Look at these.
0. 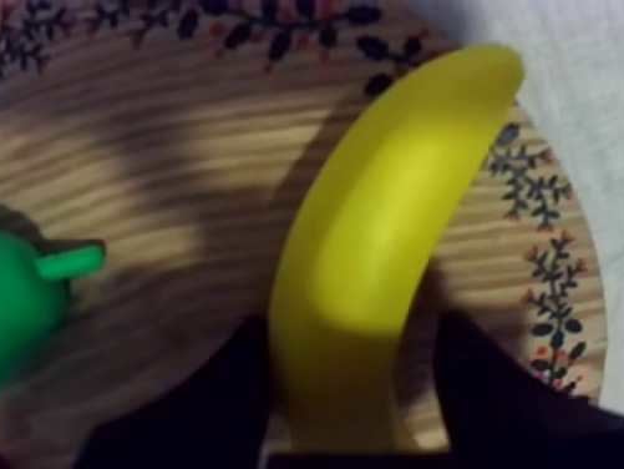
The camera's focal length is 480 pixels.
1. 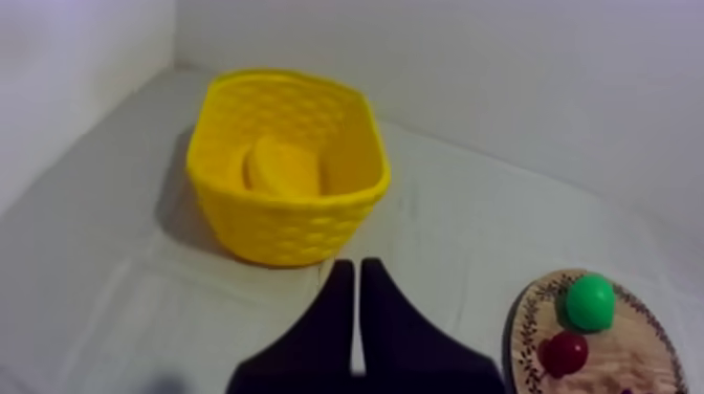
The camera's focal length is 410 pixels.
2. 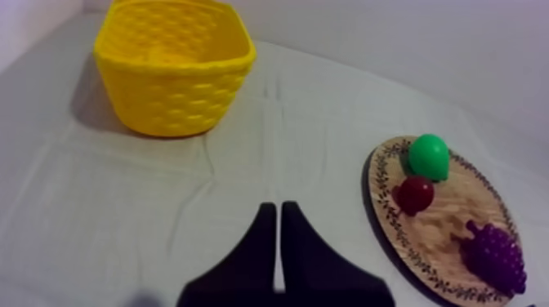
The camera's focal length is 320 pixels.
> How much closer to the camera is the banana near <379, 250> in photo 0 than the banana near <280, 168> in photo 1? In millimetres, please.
417 mm
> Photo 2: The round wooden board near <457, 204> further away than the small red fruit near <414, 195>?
Yes
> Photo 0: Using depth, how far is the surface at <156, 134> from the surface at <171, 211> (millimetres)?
Roughly 23 mm
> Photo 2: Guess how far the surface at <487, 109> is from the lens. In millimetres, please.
Roughly 786 mm
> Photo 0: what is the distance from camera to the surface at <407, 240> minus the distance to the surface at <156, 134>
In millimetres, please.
Roughly -27 mm
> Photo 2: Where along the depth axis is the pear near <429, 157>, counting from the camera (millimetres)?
Roughly 447 mm
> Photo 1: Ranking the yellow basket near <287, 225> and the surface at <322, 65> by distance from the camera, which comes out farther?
The surface at <322, 65>
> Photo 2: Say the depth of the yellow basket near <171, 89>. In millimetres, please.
Roughly 318 mm
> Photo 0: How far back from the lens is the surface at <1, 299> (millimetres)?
Roughly 112 mm
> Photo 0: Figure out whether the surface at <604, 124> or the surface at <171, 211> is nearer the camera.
The surface at <171, 211>
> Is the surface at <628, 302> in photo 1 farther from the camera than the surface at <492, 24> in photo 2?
No
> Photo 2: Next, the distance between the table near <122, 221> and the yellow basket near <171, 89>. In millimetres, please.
Roughly 148 mm
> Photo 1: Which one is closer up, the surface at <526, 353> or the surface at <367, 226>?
The surface at <526, 353>
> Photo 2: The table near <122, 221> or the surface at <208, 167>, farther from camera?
The surface at <208, 167>
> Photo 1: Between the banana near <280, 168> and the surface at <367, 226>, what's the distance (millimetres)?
Roughly 136 mm
